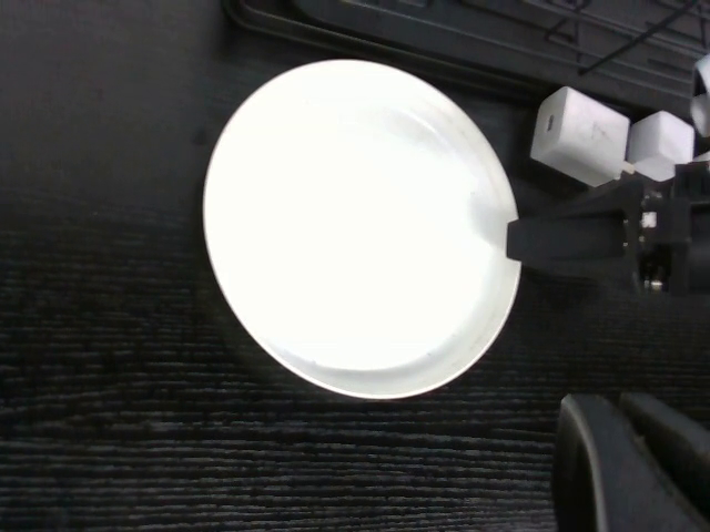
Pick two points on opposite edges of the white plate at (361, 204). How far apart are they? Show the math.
Real span ≈ 19.4 cm
Edge pixels: (351, 61), (371, 397)
Span in the image = sqrt((371 - 351)^2 + (397 - 61)^2) = 337 px
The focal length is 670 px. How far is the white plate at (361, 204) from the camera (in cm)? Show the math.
Depth = focal length * real span / span in the image = 670 * 19.4 / 337 = 38.6 cm
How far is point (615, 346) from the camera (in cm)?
45.3
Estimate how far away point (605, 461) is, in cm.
8.8
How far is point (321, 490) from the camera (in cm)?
34.9
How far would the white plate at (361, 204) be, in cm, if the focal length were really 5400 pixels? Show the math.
Depth = focal length * real span / span in the image = 5400 * 19.4 / 337 = 310.9 cm
